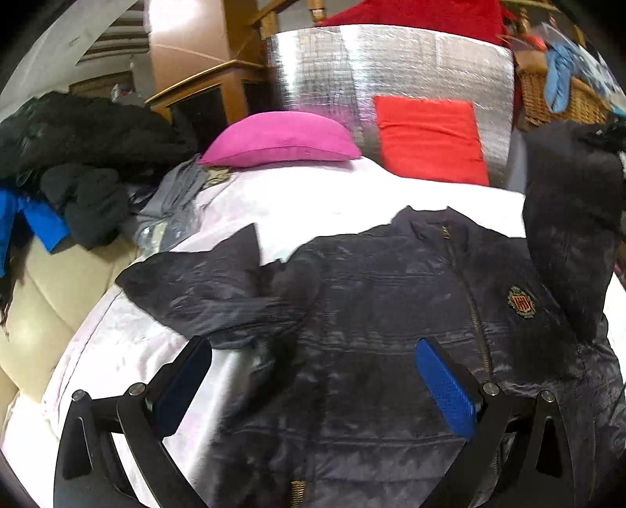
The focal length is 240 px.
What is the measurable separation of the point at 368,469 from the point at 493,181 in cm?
112.1

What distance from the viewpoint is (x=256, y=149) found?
19.84 inches

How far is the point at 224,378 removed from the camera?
223 mm

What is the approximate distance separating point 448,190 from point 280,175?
0.440 metres

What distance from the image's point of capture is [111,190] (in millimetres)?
351

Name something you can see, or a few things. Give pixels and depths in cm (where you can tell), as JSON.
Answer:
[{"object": "red cushion", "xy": [430, 136], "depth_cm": 64.7}, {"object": "blue garment", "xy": [42, 226]}, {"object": "pink pillow", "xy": [282, 141], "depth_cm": 49.0}, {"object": "gold crest", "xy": [521, 302]}, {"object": "wicker basket", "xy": [533, 99]}, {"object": "cream sofa", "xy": [39, 305]}]

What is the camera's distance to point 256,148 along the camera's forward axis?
0.502m

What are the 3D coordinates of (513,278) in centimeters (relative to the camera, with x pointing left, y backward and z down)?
(-28.7, -25.1, 1.5)

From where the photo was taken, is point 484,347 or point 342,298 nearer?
point 484,347

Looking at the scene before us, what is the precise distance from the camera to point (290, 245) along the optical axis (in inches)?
16.42

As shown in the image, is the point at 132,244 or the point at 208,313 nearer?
the point at 208,313

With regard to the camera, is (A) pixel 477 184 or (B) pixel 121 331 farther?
(A) pixel 477 184

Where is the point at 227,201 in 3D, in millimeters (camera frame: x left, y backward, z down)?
(213, -564, -168)

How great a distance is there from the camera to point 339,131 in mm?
518

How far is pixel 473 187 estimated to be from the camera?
1.836ft

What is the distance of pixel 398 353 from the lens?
0.215 m

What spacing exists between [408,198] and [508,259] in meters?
0.288

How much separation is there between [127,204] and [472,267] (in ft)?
2.145
